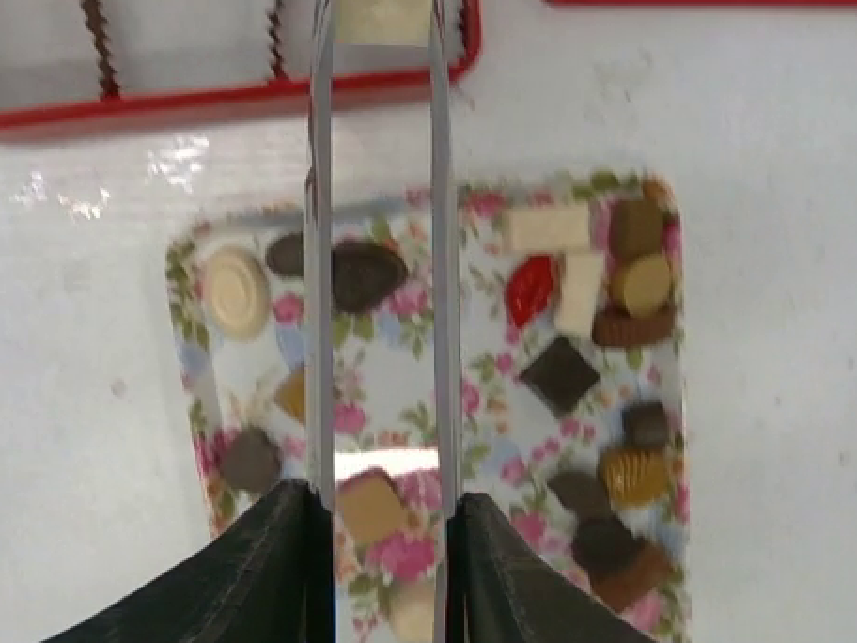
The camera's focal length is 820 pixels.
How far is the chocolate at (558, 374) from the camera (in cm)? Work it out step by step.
Physical size ≈ 2.7 cm
Edge pixels: (539, 355), (581, 397)
Apparent size = √((581 - 539)² + (397 - 355)²) = 59 px
Distance from the camera = focal length × physical size / apparent size = 820 × 2.7 / 59 = 37.5 cm
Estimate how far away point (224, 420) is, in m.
0.36
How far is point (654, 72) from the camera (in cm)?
33.8
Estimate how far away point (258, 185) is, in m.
0.34
